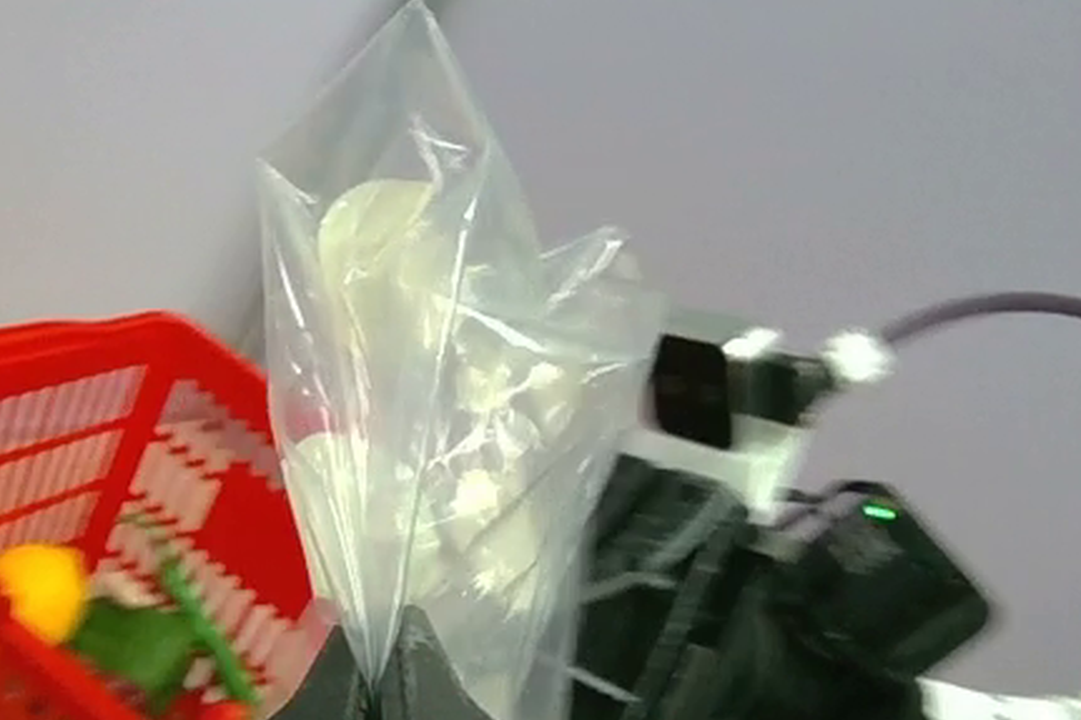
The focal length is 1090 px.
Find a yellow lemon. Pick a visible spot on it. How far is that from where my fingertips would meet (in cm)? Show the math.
Where the fingertips would meet: pixel (383, 631), depth ≈ 14.9 cm
Yellow lemon: pixel (36, 570), depth ≈ 66.8 cm
Forward = object depth - fingertip depth = 66.8 - 14.9 = 51.9 cm
Right of the fingertips ≈ -21.4 cm
Down from the fingertips ≈ 3.1 cm
Total distance = √(forward² + right² + down²) = √(51.9² + (-21.4)² + 3.1²) = 56.2 cm
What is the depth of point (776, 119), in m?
0.845
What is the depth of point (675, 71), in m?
0.884
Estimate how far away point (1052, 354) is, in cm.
76.7
